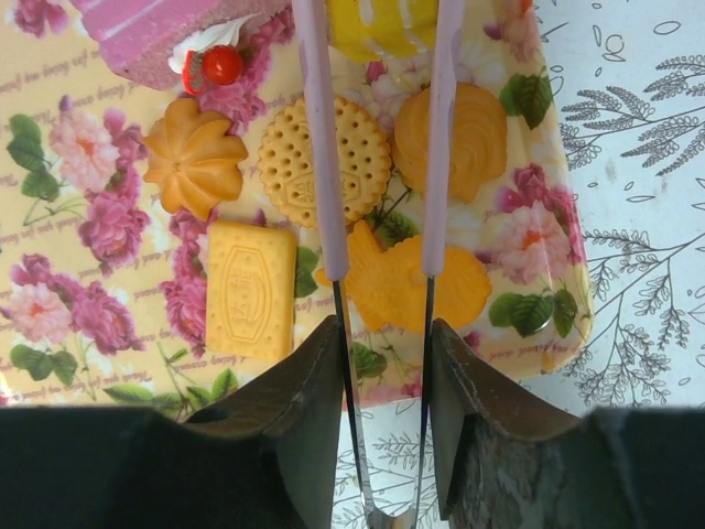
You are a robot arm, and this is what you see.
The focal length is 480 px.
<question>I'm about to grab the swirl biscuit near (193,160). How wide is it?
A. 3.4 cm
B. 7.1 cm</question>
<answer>A</answer>
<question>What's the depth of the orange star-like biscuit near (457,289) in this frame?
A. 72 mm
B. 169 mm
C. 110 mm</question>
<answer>B</answer>
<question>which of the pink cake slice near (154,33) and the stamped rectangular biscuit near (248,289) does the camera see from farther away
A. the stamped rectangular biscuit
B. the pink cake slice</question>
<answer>A</answer>
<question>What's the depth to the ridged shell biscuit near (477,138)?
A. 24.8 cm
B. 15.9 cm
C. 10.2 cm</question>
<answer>B</answer>
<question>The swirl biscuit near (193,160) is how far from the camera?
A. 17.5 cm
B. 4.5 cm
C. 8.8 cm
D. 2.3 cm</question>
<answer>A</answer>
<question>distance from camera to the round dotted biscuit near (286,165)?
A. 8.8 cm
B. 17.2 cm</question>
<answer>B</answer>
